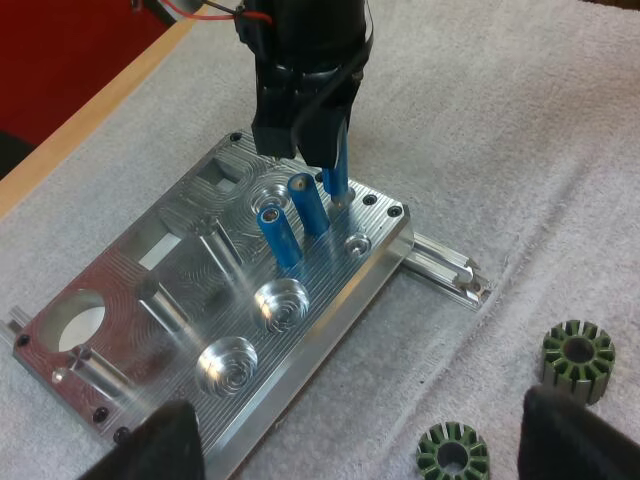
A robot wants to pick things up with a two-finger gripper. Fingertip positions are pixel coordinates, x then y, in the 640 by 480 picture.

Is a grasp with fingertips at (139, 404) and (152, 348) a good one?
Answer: No

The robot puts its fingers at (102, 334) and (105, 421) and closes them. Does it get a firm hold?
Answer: Yes

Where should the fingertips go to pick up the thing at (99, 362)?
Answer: [[96, 404], [107, 351]]

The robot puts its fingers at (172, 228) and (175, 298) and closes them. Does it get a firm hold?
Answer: No

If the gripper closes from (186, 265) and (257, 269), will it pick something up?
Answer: No

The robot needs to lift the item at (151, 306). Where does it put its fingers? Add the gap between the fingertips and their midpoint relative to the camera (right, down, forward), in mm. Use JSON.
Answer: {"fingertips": [[144, 332], [191, 293]], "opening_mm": 39, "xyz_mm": [-108, 41, 402]}

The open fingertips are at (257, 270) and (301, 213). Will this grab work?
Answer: No

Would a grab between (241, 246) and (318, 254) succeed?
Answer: Yes

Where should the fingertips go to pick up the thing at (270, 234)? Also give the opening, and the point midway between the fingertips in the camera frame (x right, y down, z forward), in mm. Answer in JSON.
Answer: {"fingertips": [[256, 241], [309, 242]], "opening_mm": 38, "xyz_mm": [-34, -6, 409]}

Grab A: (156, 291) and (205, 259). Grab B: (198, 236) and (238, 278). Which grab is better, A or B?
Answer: B

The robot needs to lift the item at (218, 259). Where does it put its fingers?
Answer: [[199, 267], [247, 238]]

